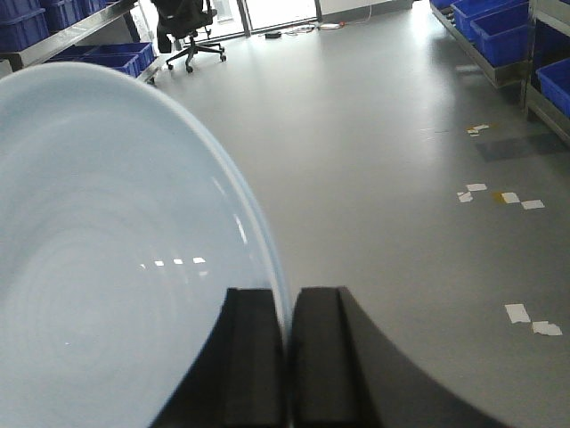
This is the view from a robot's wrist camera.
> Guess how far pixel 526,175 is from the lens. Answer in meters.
Depth: 1.781 m.
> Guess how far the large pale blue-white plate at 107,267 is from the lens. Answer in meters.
Depth: 0.216 m.
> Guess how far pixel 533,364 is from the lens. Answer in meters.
Depth: 1.124 m.
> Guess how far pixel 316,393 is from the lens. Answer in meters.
Depth: 0.081 m.
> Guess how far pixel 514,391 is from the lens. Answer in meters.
Depth: 1.077 m.
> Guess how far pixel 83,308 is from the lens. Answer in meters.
Depth: 0.225 m.
